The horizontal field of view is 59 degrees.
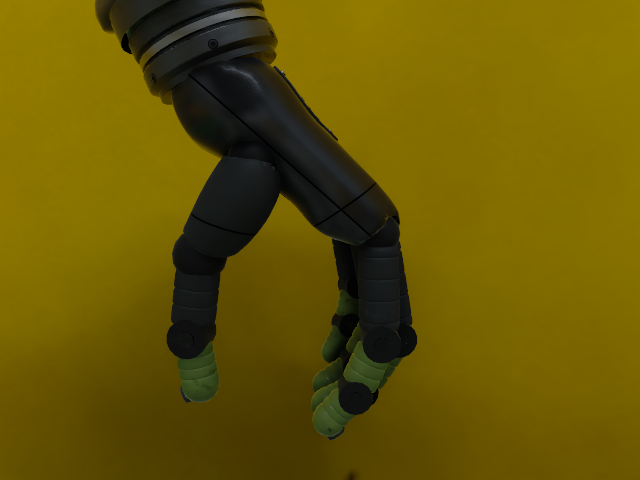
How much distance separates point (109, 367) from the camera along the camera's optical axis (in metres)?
0.411

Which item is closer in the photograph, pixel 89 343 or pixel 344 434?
pixel 344 434

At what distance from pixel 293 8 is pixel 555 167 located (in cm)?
19.6

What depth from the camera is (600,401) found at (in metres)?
0.343

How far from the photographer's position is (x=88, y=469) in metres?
0.417

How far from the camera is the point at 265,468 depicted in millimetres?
389

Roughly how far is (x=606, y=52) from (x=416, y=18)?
0.377 feet

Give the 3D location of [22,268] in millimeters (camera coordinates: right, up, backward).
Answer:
(-222, -21, -423)

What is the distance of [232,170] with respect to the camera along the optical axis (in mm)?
216

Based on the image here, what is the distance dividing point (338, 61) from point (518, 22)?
0.113 m

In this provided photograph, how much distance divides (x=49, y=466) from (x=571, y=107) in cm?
44.1

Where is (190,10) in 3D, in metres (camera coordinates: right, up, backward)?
(-0.049, 0.087, -0.215)

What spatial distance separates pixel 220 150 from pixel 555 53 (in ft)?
0.749

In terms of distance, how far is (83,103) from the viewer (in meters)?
0.408

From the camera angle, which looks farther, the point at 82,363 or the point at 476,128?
the point at 82,363

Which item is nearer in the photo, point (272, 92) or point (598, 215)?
point (272, 92)

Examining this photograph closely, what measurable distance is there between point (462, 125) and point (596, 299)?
133mm

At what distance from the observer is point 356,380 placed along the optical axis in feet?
0.767

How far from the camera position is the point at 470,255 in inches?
14.02

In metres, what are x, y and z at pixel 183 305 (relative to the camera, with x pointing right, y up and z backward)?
(-0.056, -0.027, -0.232)

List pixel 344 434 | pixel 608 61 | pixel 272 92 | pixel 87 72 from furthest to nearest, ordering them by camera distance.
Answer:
pixel 87 72, pixel 344 434, pixel 608 61, pixel 272 92

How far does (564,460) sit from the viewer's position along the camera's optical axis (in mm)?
349

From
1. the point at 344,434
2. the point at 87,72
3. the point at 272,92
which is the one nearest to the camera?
the point at 272,92
